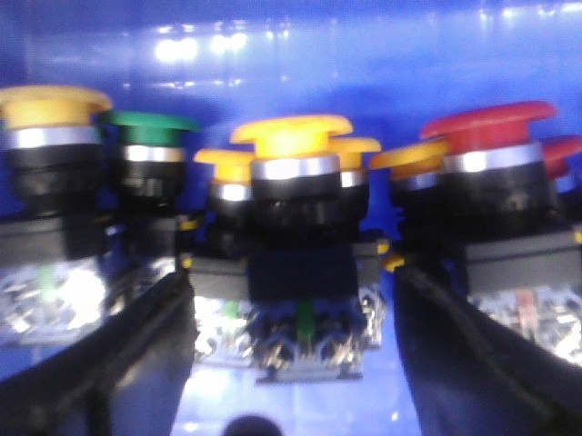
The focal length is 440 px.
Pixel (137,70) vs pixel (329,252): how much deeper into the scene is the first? 0.06 metres
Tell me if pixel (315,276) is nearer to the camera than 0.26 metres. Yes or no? yes
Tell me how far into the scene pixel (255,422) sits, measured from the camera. 0.19 metres
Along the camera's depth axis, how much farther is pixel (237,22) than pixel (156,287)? 0.09 metres
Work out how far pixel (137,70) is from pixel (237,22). 0.05 metres
